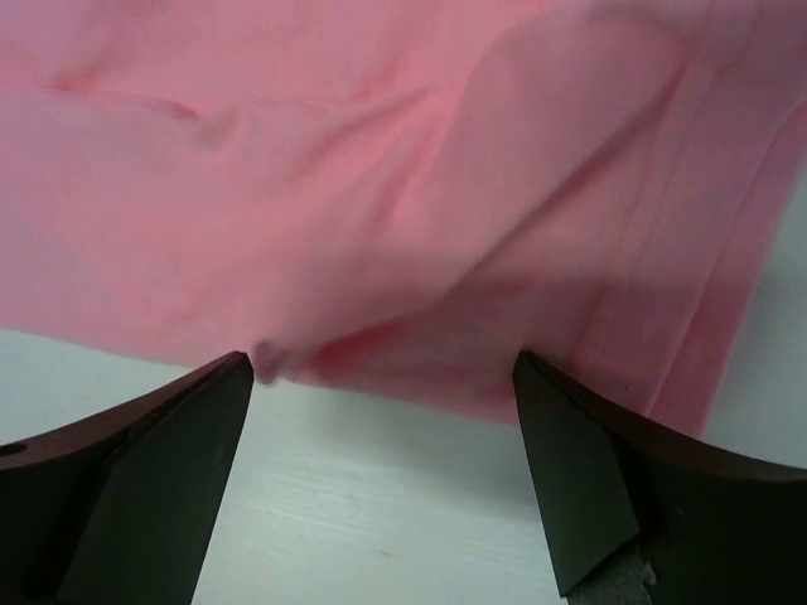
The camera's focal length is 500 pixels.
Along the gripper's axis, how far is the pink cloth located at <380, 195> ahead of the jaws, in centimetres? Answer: About 2.7 cm
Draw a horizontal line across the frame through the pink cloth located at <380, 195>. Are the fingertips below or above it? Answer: Below
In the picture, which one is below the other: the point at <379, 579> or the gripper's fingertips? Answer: The point at <379, 579>
